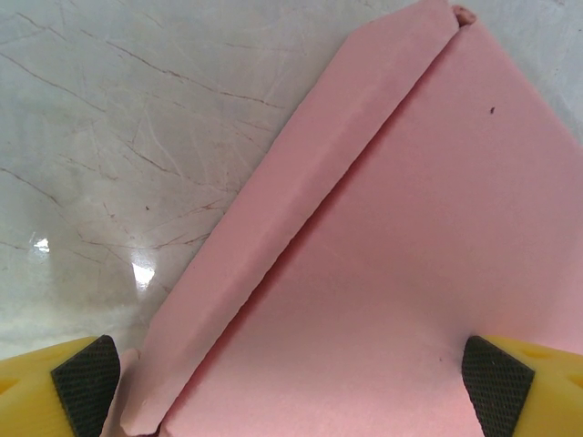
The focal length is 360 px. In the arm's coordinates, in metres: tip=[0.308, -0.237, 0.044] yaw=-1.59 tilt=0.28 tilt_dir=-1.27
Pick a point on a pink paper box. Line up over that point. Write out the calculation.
Pink paper box: at (405, 222)
Going straight down, the gripper lands at: (289, 354)
Offset right in the picture ≈ 0.025 m
Offset up in the picture ≈ 0.037 m
Picture right, in the arm's axes = (cos(yaw), sin(yaw)) = (cos(-1.59), sin(-1.59)) = (-0.019, -1.000)
Picture up, in the arm's axes = (-sin(yaw), cos(yaw)) = (1.000, -0.019)
Move = offset right * picture right + offset up * picture up = 0.025 * (-0.019, -1.000) + 0.037 * (1.000, -0.019) = (0.037, -0.026) m
Goal = tip + move = (0.308, -0.237) + (0.037, -0.026) = (0.345, -0.263) m
Distance to move = sqrt(0.037^2 + (-0.026)^2) = 0.045 m
Lined up already (within 0.02 m)? 0.045 >= 0.02, so no
